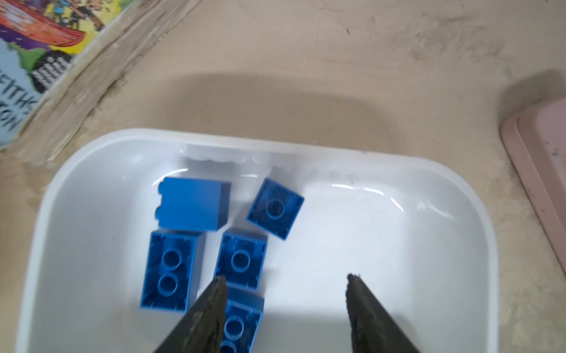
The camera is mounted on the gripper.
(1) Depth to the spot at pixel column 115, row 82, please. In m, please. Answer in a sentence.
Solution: In camera coordinates, the spot at pixel column 115, row 82 has a depth of 0.186 m.
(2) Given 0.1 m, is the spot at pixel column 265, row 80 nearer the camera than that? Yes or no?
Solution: no
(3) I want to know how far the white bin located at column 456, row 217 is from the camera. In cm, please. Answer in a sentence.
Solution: The distance between the lens and the white bin located at column 456, row 217 is 13.7 cm.
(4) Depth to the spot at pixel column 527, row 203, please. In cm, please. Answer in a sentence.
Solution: The depth of the spot at pixel column 527, row 203 is 19.1 cm.
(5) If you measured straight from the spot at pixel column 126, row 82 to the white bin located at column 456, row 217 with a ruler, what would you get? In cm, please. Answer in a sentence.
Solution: In the real scene, the spot at pixel column 126, row 82 and the white bin located at column 456, row 217 are separated by 26.0 cm, point to point.
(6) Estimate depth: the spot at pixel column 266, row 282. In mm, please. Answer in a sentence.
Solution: The camera is separated from the spot at pixel column 266, row 282 by 183 mm.
